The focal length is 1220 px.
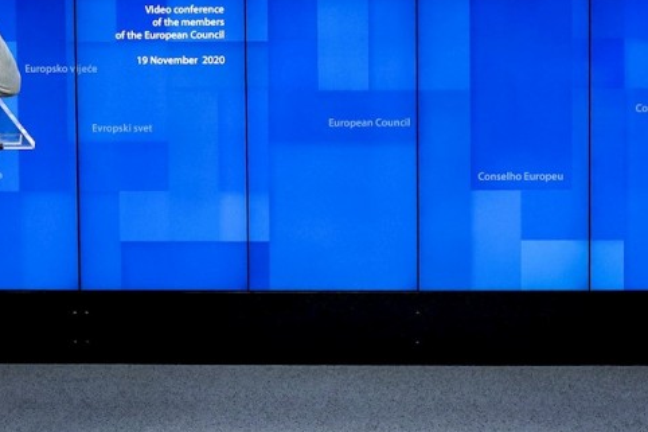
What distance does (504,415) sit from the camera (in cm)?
405

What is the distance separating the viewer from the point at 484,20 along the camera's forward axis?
185 inches

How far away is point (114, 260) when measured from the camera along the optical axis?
4922mm

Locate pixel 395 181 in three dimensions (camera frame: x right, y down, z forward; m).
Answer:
(0.28, -0.14, 4.80)

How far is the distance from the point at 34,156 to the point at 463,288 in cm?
177

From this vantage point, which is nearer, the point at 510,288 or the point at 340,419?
the point at 340,419

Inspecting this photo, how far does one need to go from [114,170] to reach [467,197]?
1.39 metres

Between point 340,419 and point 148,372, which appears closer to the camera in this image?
point 340,419

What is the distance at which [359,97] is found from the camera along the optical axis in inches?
188

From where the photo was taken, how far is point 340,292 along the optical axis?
191 inches

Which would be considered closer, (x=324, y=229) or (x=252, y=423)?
(x=252, y=423)

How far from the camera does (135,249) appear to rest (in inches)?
193

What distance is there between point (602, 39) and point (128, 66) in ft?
6.08

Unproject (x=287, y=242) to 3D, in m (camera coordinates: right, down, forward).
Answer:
(-0.14, 0.11, 4.86)

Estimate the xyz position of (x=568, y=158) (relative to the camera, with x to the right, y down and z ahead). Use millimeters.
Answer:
(948, -224, 4707)

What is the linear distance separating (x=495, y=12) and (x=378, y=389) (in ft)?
4.94

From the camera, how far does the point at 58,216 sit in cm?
490

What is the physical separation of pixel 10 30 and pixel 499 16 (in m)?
1.92

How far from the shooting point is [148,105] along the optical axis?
483cm

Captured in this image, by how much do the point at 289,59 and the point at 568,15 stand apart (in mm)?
1095

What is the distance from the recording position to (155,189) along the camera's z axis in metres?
4.87
